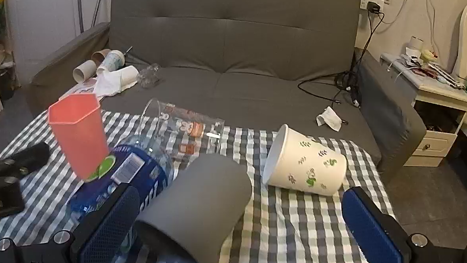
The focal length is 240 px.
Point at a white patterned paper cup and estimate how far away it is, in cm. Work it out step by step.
Location: (305, 164)
Endpoints: (299, 190), (316, 141)
Apparent size = sqrt((316 - 299)^2 + (190 - 141)^2) = 52 px
True size ≈ 5.7 cm
Distance from the camera = focal length * true size / apparent size = 240 * 5.7 / 52 = 26.3 cm
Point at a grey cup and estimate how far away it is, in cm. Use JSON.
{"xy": [198, 208], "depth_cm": 17.5}
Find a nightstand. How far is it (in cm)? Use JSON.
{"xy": [435, 103], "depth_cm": 82.7}
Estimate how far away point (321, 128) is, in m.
0.752
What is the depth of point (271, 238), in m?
0.223
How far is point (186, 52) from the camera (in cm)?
103.9
